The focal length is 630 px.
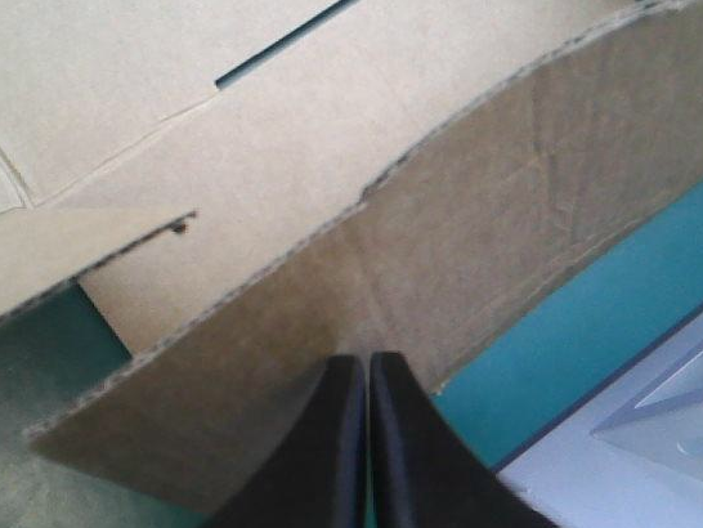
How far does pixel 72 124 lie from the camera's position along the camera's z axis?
17.7 centimetres

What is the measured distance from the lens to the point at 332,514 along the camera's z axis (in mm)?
70

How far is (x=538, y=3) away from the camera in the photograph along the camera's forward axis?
0.629 feet

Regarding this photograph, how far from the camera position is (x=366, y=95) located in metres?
0.19

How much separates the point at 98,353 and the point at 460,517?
13.4cm

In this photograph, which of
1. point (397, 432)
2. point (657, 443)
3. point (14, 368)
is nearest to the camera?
point (397, 432)

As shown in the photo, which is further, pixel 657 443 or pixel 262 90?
pixel 657 443

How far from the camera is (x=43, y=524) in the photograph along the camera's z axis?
17.4cm

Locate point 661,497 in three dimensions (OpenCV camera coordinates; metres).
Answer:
(0.204, 0.154, 0.428)

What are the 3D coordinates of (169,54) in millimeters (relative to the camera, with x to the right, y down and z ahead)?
(-52, -60, 180)

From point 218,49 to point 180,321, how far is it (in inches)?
3.07

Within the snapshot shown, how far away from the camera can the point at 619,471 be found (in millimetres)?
459

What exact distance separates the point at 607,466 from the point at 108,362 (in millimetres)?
401

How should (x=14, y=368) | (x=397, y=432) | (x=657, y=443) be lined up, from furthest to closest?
(x=657, y=443), (x=14, y=368), (x=397, y=432)

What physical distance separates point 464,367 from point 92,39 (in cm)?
13.9

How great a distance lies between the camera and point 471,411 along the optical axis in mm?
185

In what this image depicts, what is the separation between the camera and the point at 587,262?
0.18 meters

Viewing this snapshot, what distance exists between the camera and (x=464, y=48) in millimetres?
189

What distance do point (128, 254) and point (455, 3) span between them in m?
0.12

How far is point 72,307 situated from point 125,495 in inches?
2.06

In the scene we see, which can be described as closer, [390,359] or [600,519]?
[390,359]

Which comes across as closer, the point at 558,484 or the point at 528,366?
the point at 528,366

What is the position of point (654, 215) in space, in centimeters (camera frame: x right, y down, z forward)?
(8.6, -1.4, 18.1)
